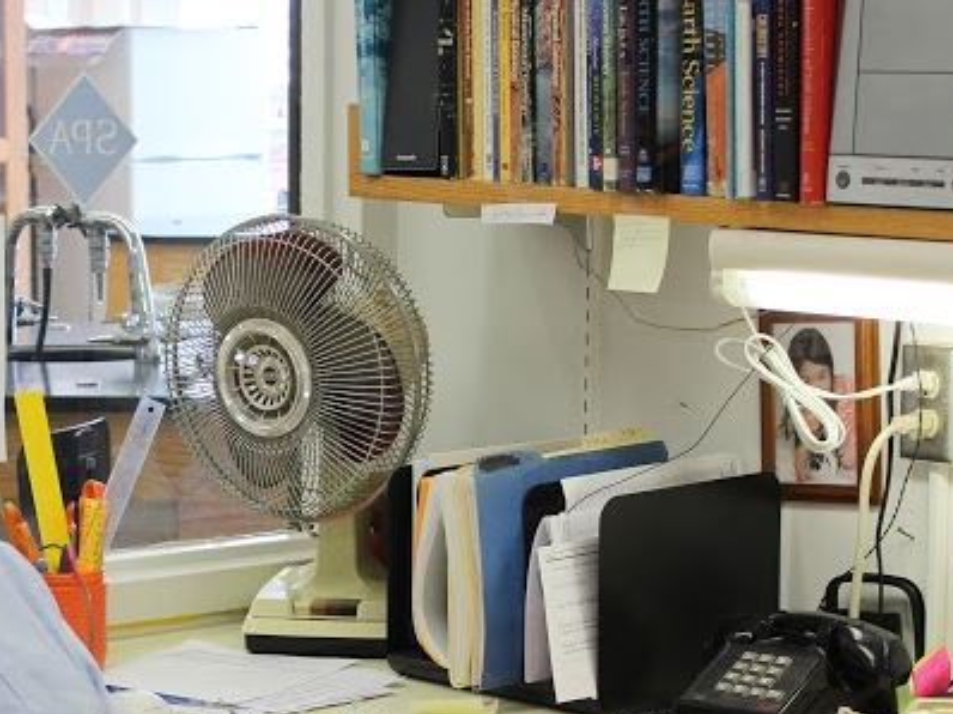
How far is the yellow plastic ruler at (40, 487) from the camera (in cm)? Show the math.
Edges: (22, 388), (56, 567)
Physical size: about 20.7 cm
Apparent size = sqrt((56 - 22)^2 + (567 - 388)^2) = 182 px
Focal length: about 2310 px
Depth = focal length * physical size / apparent size = 2310 * 20.7 / 182 = 262.7 cm
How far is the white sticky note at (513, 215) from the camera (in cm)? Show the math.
Edges: (480, 214), (556, 214)
Physical size: about 8.7 cm
Apparent size = 556 - 480 = 76 px
Depth = focal length * physical size / apparent size = 2310 * 8.7 / 76 = 264.4 cm
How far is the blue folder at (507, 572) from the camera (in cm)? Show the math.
Edges: (646, 439), (482, 690)
Physical size: about 32.9 cm
Apparent size = sqrt((646 - 482)^2 + (690 - 439)^2) = 300 px
Depth = focal length * physical size / apparent size = 2310 * 32.9 / 300 = 253.3 cm
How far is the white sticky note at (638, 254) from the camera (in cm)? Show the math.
Edges: (638, 216), (638, 294)
Physical size: about 8.5 cm
Apparent size = 294 - 216 = 78 px
Depth = focal length * physical size / apparent size = 2310 * 8.5 / 78 = 251.7 cm
